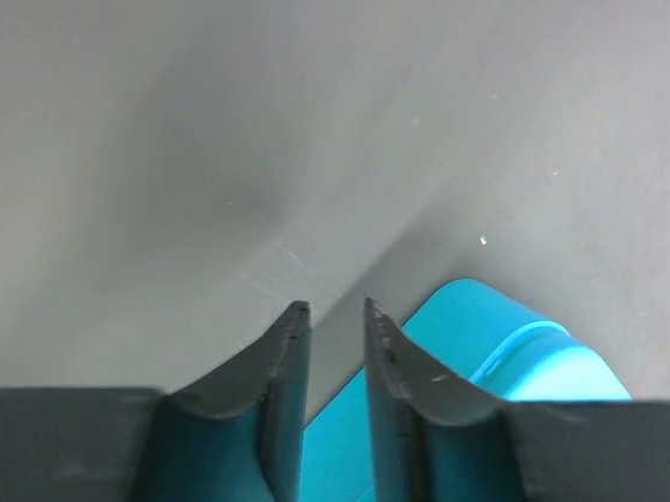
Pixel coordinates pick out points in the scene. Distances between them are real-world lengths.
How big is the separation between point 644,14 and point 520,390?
0.632ft

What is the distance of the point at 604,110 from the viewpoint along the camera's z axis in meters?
0.228

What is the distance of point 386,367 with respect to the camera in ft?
0.298

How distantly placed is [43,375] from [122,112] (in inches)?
4.09

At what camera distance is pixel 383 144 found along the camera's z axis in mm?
196

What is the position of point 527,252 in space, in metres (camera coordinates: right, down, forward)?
(0.099, 0.001, 0.236)

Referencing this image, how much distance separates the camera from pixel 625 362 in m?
0.285

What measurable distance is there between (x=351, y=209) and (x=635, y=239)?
0.174m

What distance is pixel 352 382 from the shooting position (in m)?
0.213

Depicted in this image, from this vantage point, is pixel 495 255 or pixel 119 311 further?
pixel 495 255

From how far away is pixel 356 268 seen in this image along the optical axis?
0.675 ft

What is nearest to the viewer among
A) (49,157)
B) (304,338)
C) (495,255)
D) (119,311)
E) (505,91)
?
(304,338)

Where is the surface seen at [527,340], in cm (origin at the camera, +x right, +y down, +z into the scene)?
(7.0, 3.3, 16.9)

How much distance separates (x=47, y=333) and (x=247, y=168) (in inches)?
3.84

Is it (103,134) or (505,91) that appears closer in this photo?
(103,134)

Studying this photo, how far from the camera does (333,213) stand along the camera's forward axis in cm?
19.6

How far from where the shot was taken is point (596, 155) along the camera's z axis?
0.234 m

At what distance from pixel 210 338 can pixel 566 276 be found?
18.8cm

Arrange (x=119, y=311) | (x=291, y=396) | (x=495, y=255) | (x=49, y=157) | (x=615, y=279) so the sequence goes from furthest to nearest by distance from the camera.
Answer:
(x=615, y=279)
(x=495, y=255)
(x=119, y=311)
(x=49, y=157)
(x=291, y=396)

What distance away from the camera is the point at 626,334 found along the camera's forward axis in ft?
0.914

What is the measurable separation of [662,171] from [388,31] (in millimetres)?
178

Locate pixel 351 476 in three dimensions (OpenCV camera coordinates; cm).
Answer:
(0.6, 8.8, 17.9)

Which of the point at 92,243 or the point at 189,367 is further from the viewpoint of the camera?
the point at 189,367
